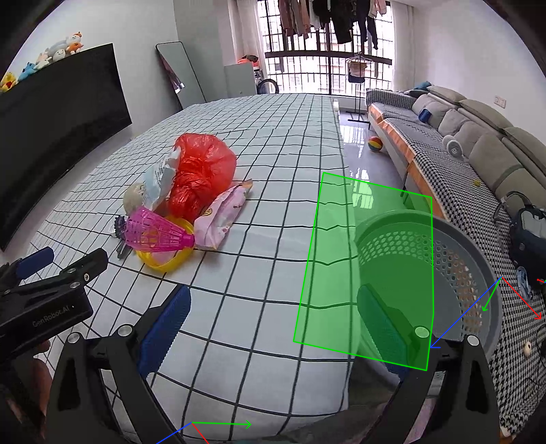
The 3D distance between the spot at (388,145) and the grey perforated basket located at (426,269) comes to 68.3 inches.
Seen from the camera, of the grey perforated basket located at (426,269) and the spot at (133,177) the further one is the spot at (133,177).
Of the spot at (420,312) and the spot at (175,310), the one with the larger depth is the spot at (420,312).
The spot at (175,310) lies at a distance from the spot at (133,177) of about 17.8 inches.
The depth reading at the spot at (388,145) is 62.7 inches.
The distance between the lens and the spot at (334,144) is 15.5 inches.
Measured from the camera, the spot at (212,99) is 79.3 inches away.
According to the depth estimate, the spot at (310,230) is 9.0 inches from the camera.
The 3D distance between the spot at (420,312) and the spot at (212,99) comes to 102.8 inches.
